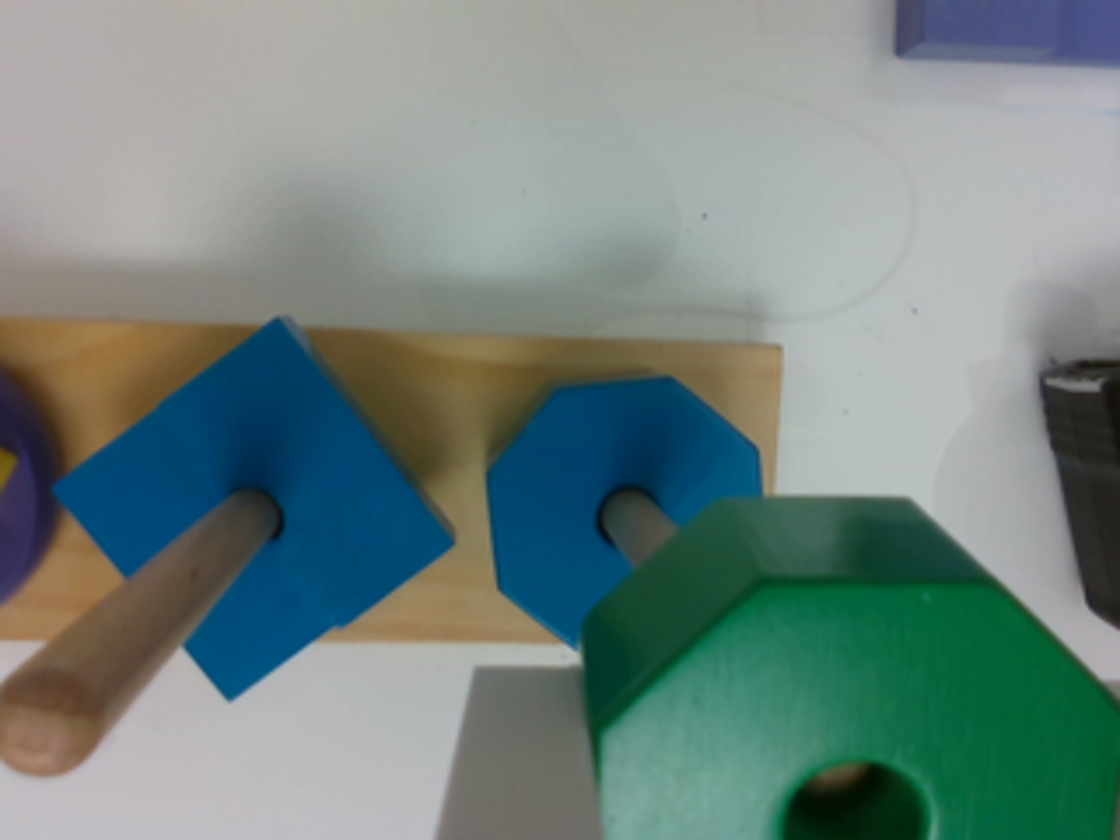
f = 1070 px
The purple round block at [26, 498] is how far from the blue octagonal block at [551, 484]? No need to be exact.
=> Around 13 cm.
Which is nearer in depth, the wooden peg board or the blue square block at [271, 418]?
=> The blue square block is nearer.
